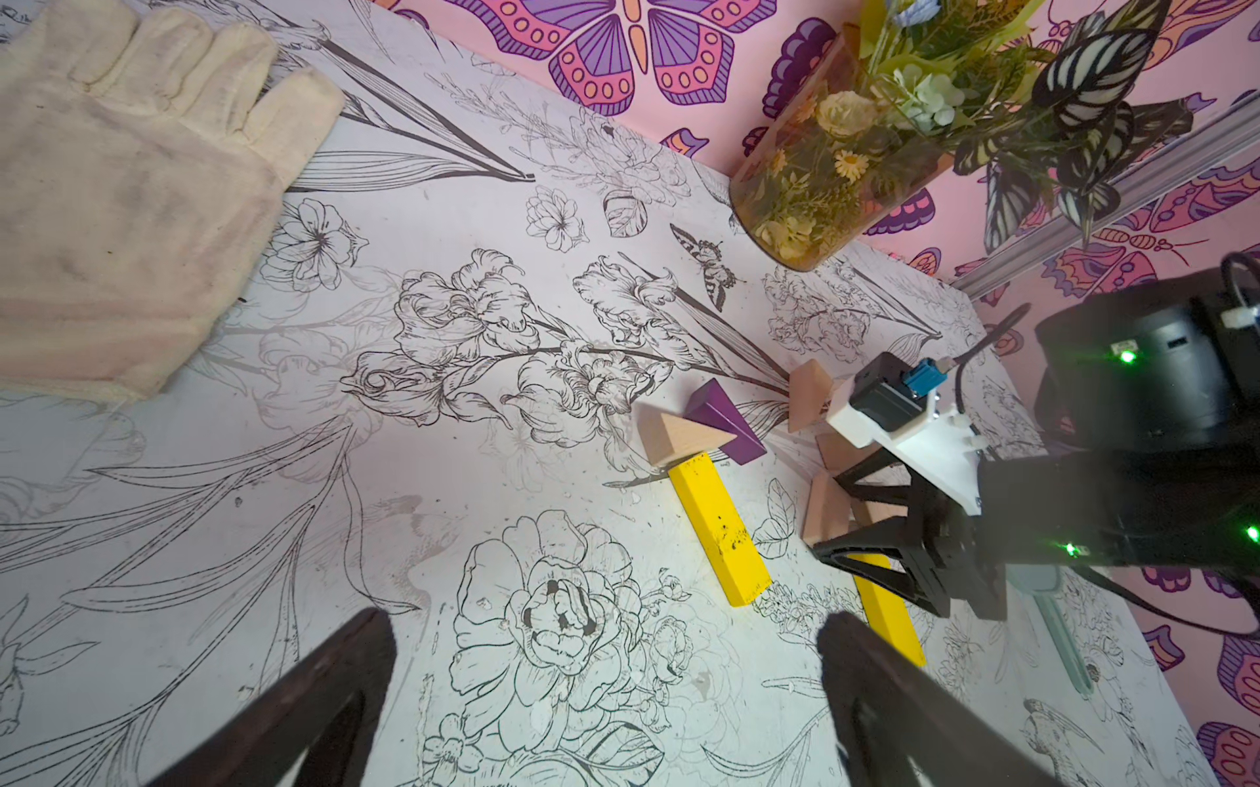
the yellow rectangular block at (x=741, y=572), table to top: 15mm
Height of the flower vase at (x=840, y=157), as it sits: 152mm
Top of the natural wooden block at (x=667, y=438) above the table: 30mm
